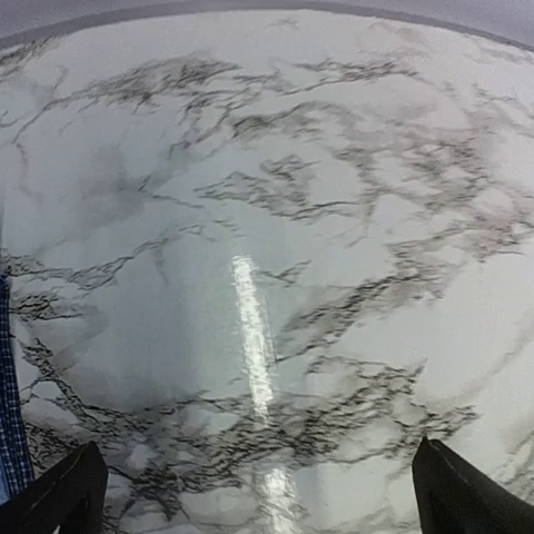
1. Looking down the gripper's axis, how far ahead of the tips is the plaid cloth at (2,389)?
5.6 cm
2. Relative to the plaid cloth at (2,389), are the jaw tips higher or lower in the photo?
lower
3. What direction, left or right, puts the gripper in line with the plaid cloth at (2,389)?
left
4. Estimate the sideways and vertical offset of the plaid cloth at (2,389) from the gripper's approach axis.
left by 13.3 cm / down by 3.4 cm
